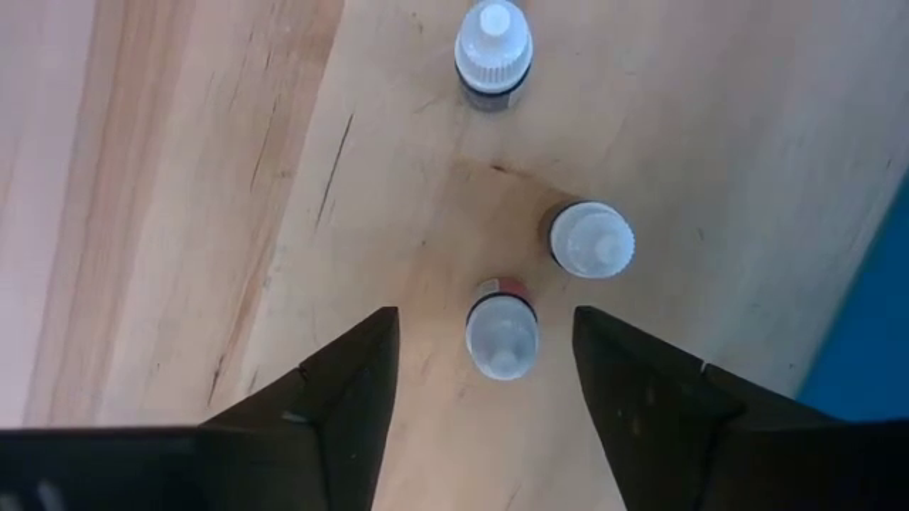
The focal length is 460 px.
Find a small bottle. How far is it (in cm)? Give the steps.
Pixel: (493, 44)
Edge pixels: (455, 56), (531, 56)
Apparent span = 531 - 455 = 76 px
Physical span: about 1.7 cm
Depth = focal length * physical span / apparent span = 460 * 1.7 / 76 = 10.3 cm
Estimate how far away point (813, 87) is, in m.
0.127
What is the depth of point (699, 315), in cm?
13.7
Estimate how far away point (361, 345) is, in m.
0.083
